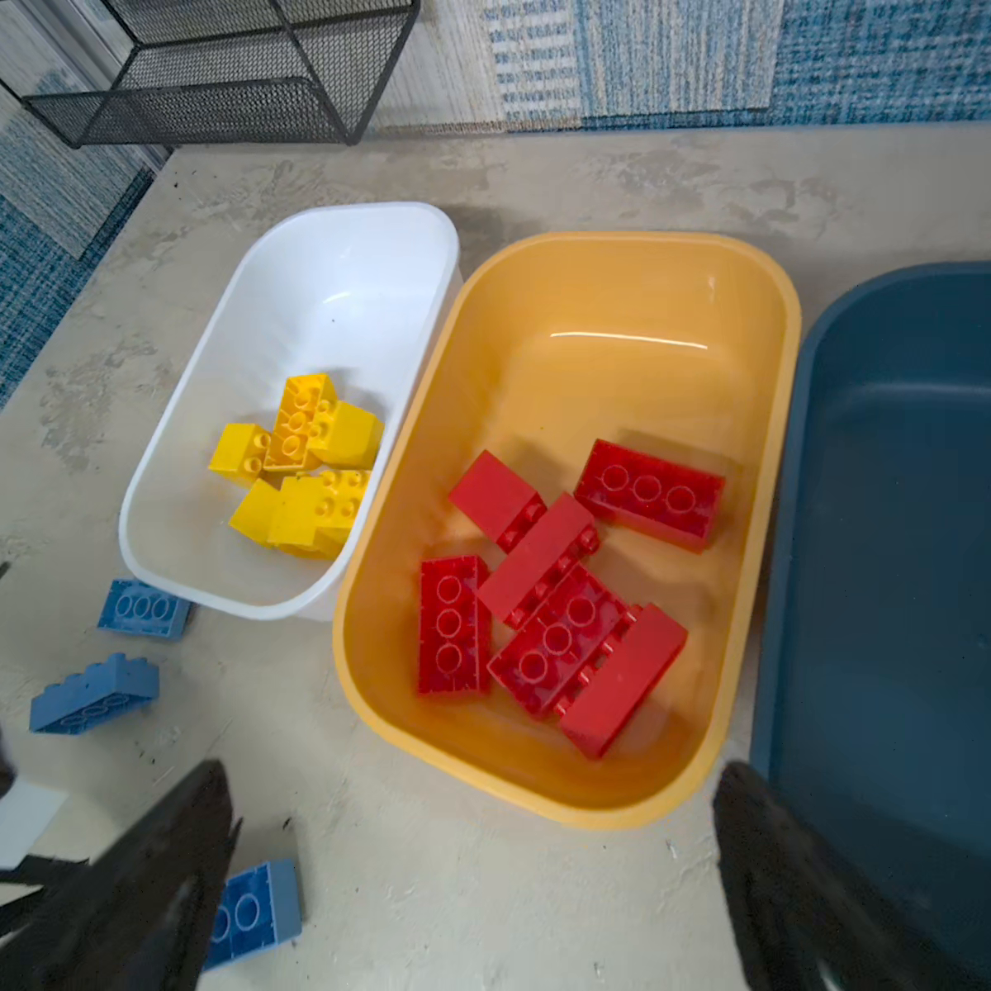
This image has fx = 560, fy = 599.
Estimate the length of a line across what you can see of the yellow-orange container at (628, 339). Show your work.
Actual size ≈ 24.7 cm
Edge pixels: (506, 799), (620, 233)
Size in pixels = sqrt((620 - 506)^2 + (799 - 233)^2) = 577 px
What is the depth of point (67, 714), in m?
0.322
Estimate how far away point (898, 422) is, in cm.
26.3
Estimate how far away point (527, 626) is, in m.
0.265
